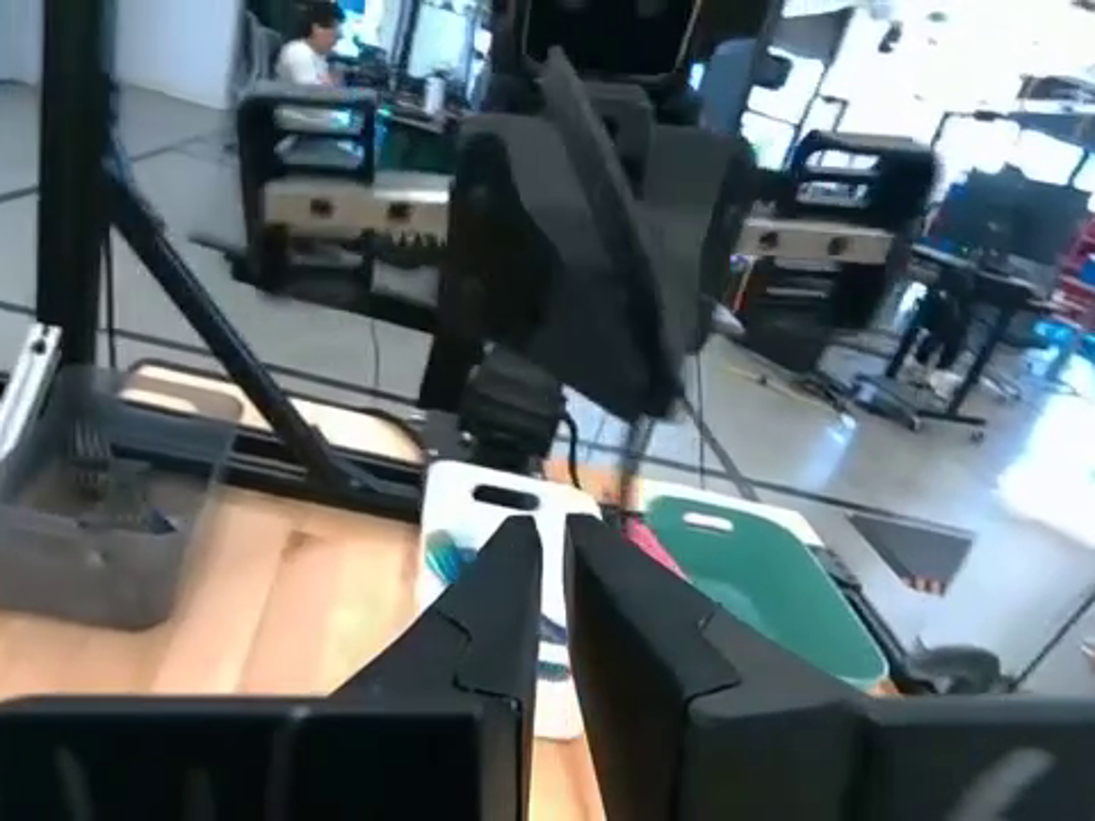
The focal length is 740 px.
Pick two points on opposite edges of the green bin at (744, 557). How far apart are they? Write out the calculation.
Real span: about 21.5 cm
Edge pixels: (661, 497), (885, 665)
Span in the image = sqrt((885 - 661)^2 + (665 - 497)^2) = 280 px
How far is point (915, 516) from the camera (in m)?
3.15
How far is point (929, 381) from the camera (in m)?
4.59
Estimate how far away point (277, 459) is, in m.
0.64
